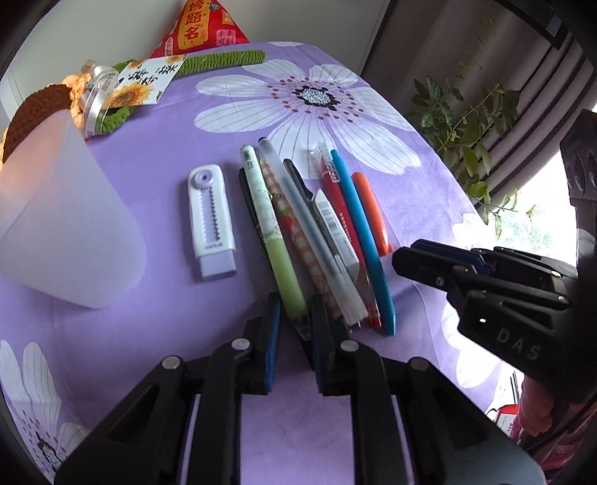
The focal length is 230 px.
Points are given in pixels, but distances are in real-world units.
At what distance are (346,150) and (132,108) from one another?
0.723ft

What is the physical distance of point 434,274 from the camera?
0.109m

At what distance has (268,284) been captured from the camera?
0.131 meters

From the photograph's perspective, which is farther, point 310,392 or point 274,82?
point 274,82

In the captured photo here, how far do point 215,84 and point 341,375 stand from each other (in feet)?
0.950

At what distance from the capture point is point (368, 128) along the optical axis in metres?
0.214

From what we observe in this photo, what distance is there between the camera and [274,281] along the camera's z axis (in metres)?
0.133

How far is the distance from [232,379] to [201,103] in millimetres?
239

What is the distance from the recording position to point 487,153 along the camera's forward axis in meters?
0.387

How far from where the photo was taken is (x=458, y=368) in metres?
0.127

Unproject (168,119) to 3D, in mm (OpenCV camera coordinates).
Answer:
(-129, -121, 173)

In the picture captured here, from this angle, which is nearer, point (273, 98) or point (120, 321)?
point (120, 321)

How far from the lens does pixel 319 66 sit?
0.861ft

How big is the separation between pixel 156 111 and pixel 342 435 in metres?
0.318

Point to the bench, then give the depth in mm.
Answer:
(348,99), 233 mm

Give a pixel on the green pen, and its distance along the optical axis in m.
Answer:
[286, 276], 0.119 m

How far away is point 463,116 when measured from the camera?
333mm

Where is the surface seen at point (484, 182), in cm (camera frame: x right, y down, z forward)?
(53.4, -17.7, 48.3)

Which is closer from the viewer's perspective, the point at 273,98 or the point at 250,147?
the point at 250,147
